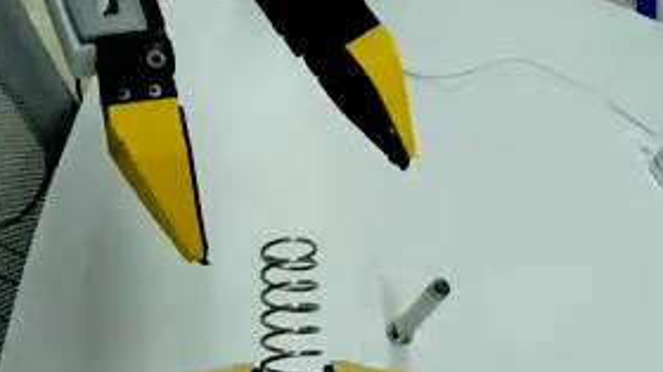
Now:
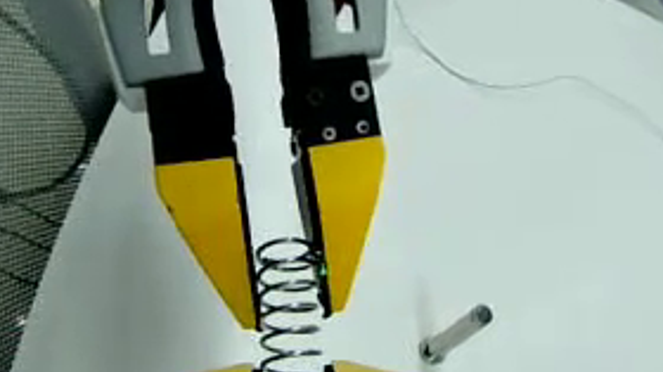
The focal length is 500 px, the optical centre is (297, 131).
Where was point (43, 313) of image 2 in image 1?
[21, 328]
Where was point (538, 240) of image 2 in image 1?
[496, 218]
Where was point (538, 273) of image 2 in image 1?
[499, 250]
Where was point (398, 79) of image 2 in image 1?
hidden
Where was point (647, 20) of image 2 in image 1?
out of view
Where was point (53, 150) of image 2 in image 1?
[16, 183]
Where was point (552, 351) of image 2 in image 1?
[523, 323]
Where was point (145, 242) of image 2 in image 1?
[112, 257]
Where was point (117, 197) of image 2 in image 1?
[81, 218]
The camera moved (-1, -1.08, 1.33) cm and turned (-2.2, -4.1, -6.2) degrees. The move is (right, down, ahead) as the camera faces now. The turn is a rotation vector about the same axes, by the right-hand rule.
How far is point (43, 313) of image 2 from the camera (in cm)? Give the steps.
Same point in image 1: (21, 328)
Lens distortion: too large to triangulate
Depth: about 23.0 cm
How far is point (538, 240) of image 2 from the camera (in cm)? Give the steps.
Same point in image 1: (496, 218)
Lens distortion: too large to triangulate
Depth: about 34.6 cm
